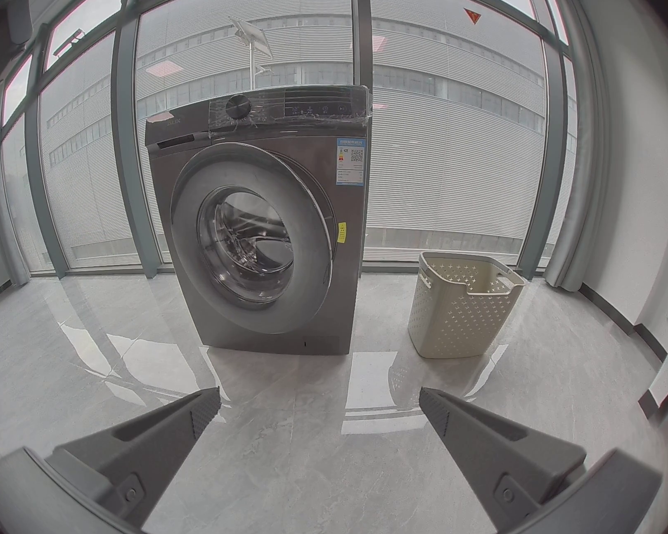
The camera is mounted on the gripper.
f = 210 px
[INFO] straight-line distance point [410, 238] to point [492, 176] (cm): 72.2
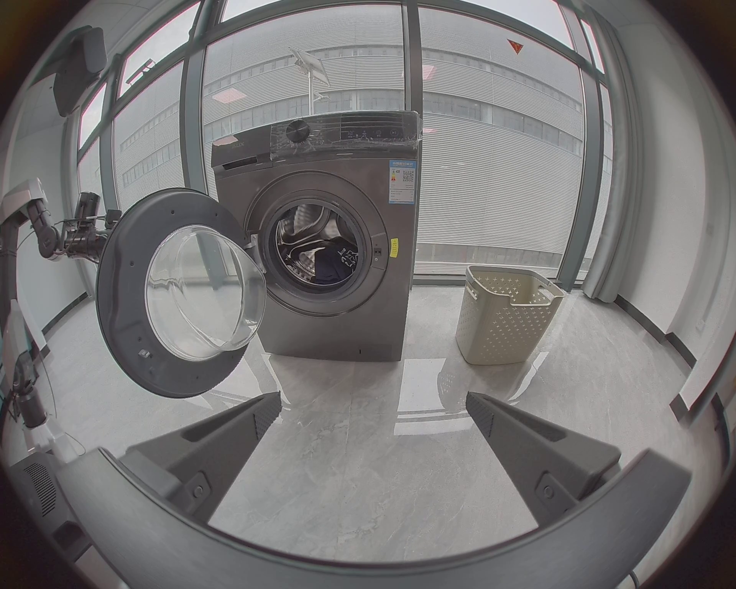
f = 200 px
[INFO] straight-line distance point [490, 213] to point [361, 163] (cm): 111.0
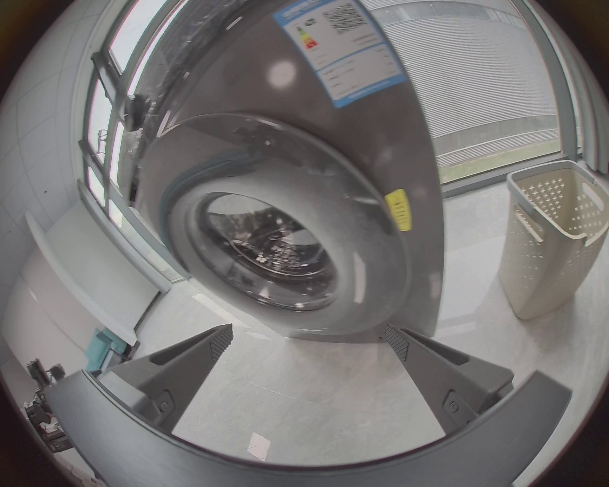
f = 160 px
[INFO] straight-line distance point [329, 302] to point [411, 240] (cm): 21.2
